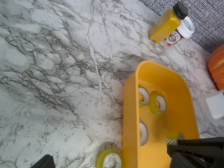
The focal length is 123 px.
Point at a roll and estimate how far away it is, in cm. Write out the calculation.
Location: (98, 166)
Edges: (95, 166), (123, 166)
Size in the image = 123 - 95 = 28 px
Actual size: about 4.8 cm
Distance from the camera = focal length * actual size / size in the image = 123 * 4.8 / 28 = 21.1 cm
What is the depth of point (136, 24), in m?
0.373
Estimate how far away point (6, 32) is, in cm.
20.1
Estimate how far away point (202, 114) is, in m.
0.394
